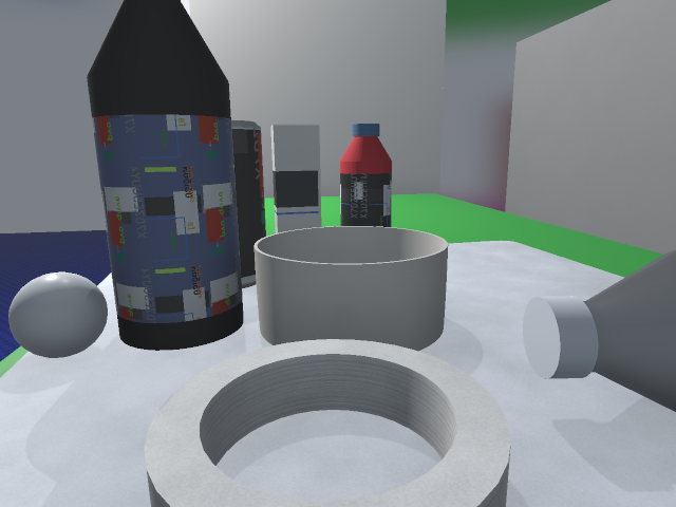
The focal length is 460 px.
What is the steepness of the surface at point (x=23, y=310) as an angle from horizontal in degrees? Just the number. 64
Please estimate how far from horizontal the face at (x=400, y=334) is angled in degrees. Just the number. 89
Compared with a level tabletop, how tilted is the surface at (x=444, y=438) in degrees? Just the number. 90
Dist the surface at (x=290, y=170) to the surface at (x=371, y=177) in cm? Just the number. 9.0
